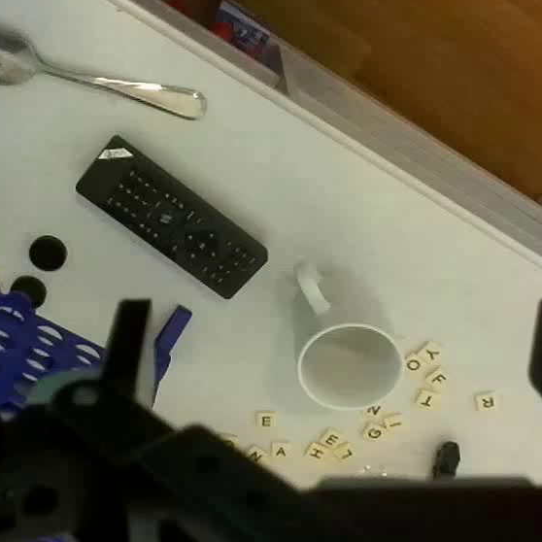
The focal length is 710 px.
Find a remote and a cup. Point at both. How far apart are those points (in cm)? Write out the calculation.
Remote: at (172, 217), depth ≈ 57.4 cm
Cup: at (344, 349), depth ≈ 58.9 cm
Offset across the image ≈ 17.8 cm
Depth offset = 58.9 − 57.4 = 1.5 cm
Total distance = √(offset across the image² + depth offset²) = √(17.8² + 1.5²) = 17.9 cm
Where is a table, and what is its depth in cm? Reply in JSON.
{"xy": [489, 270], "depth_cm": 61.0}
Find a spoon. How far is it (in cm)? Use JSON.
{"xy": [90, 79], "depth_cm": 54.3}
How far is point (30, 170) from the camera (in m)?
0.585
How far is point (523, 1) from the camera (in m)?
1.117
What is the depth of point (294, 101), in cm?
56.5
